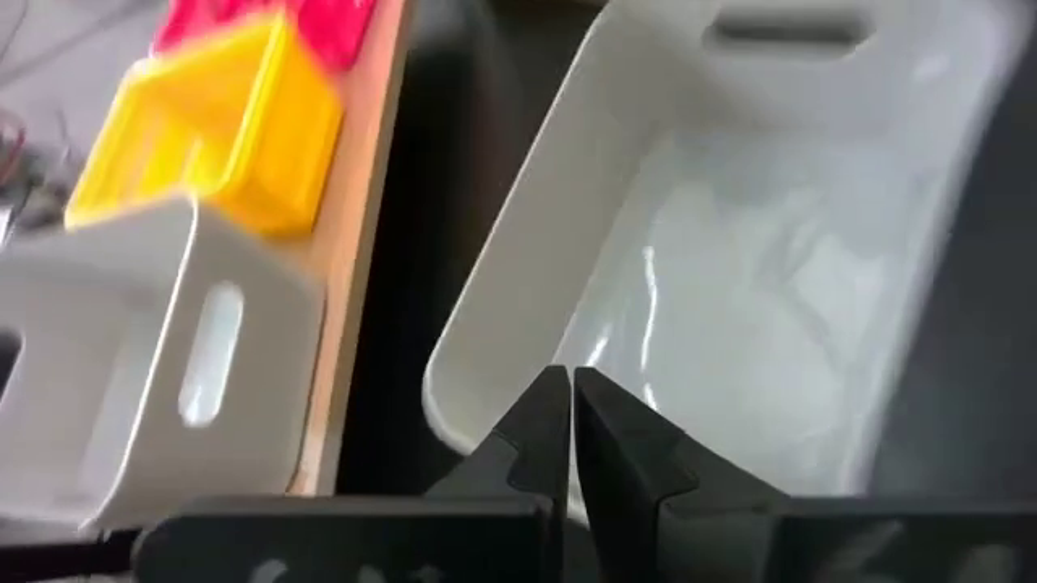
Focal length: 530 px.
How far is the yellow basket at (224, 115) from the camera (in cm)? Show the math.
True size ≈ 15.4 cm
Edge pixels: (108, 117), (340, 126)
Apparent size = sqrt((340 - 108)^2 + (126 - 117)^2) = 232 px
Depth = focal length * true size / apparent size = 530 * 15.4 / 232 = 35.2 cm
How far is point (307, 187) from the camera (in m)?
0.30
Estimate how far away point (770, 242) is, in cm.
23.6
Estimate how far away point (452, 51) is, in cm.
38.0
